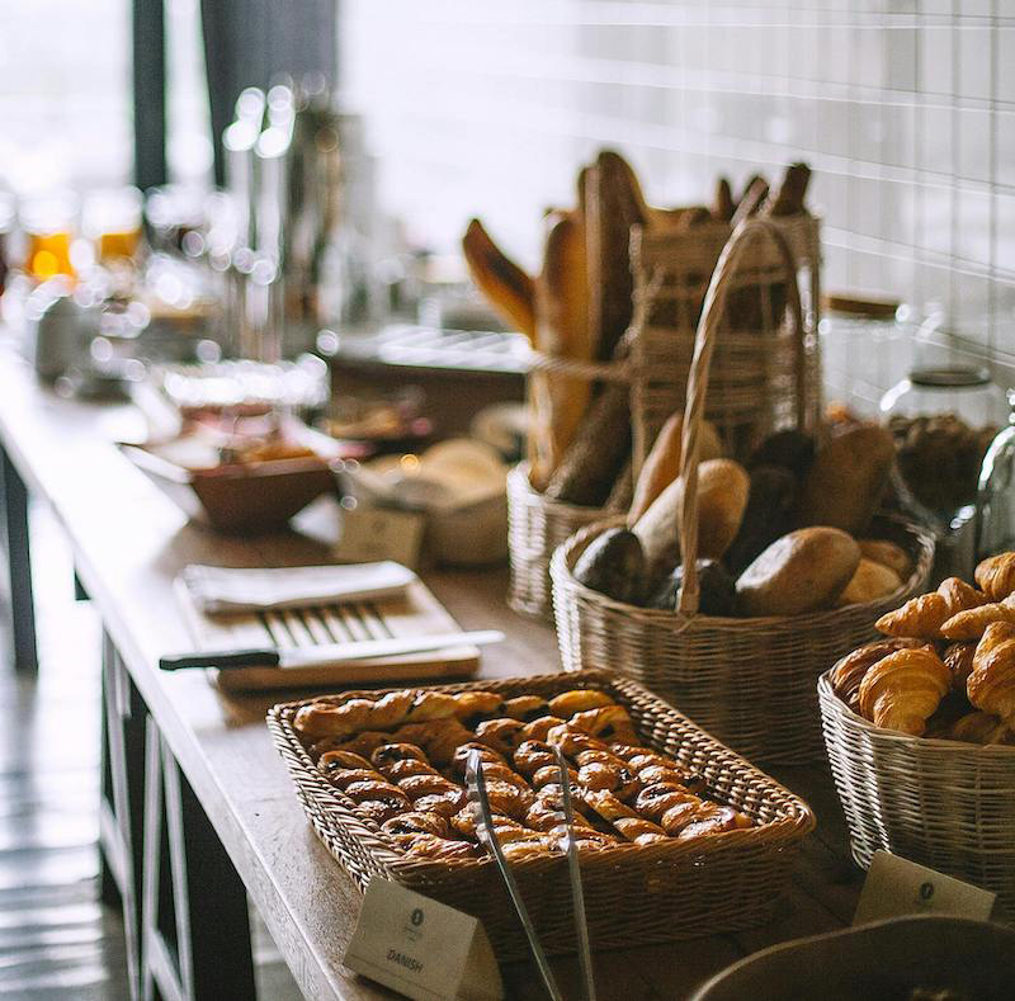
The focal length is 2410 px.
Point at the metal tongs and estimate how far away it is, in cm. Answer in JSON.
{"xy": [509, 877], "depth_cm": 164.3}
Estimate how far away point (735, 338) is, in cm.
239.4
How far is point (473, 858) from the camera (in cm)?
169.6
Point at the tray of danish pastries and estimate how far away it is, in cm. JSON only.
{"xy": [622, 789], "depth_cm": 186.0}
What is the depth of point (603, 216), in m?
2.536
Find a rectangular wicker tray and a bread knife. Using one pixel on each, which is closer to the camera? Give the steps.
Rectangular wicker tray: pixel (607, 873), depth: about 170.4 cm
Bread knife: pixel (326, 652), depth: about 228.7 cm
Depths: 170.4 < 228.7
Closer: rectangular wicker tray
